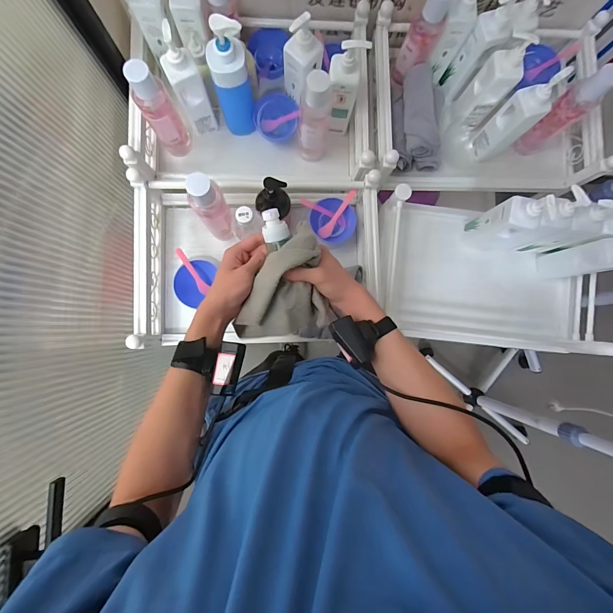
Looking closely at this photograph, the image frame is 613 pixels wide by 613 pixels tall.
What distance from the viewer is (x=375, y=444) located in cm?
33.0

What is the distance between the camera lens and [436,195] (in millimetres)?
1034

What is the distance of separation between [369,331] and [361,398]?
89 millimetres

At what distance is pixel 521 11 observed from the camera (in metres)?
0.61

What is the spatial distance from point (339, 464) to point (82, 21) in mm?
798

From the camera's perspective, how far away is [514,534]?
235 millimetres

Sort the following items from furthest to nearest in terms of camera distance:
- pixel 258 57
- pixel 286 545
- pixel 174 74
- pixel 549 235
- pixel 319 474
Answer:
pixel 258 57, pixel 549 235, pixel 174 74, pixel 319 474, pixel 286 545

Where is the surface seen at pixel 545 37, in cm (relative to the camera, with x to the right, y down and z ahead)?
(54.7, -61.6, 74.8)

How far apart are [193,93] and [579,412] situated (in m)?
1.26

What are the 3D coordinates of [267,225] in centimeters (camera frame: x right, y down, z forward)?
(-5.3, -10.9, 44.4)

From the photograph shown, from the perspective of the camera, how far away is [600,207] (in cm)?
56.1

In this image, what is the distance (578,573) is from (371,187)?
62.1 centimetres

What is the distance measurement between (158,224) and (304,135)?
0.36 metres

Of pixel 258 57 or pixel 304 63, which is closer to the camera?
pixel 304 63

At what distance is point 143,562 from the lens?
0.23 metres

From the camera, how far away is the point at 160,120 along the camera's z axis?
638 millimetres

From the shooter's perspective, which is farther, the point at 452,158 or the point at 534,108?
the point at 452,158

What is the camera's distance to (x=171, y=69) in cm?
57.2

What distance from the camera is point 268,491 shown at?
0.839 feet

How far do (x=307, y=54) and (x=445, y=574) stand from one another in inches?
29.06

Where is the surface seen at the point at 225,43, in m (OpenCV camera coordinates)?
(-0.134, -0.438, 0.545)

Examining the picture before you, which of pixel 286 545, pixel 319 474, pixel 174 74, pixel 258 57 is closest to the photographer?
pixel 286 545
